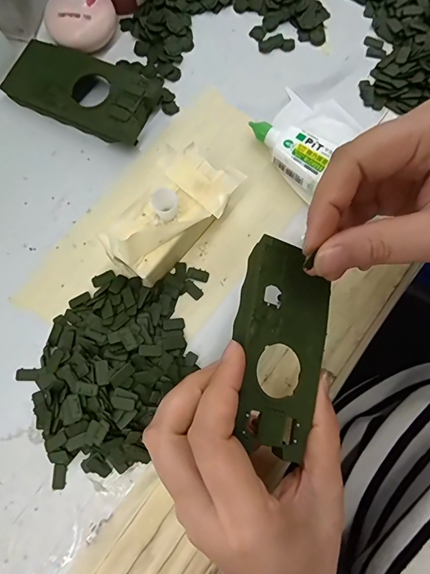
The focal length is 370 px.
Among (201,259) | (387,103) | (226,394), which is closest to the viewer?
(226,394)

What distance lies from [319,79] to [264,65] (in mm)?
42

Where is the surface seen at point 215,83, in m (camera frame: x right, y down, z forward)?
(0.000, -0.147, 0.274)

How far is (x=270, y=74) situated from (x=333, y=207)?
169 millimetres

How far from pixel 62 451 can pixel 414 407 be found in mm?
266

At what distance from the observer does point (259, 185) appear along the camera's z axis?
25.3cm

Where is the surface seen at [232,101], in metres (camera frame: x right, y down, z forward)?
(0.012, -0.132, 0.270)

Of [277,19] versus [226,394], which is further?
[277,19]

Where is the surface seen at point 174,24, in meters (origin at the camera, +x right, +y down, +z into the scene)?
(-0.030, -0.192, 0.278)

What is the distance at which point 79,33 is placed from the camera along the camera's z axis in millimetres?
262

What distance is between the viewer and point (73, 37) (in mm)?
263

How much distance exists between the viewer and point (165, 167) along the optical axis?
0.721ft

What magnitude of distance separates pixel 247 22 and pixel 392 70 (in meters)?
0.113

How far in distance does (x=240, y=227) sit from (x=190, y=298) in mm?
58

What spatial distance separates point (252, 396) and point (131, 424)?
0.082 m

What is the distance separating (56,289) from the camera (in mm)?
238

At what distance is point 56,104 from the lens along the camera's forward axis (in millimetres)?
249

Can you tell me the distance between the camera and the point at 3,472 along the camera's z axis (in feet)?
0.696

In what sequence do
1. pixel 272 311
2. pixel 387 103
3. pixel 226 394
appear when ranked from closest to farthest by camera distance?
pixel 226 394 < pixel 272 311 < pixel 387 103

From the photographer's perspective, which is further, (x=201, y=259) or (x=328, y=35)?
(x=328, y=35)

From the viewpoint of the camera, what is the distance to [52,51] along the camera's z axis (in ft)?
0.870

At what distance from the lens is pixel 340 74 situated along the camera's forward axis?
27.6 cm
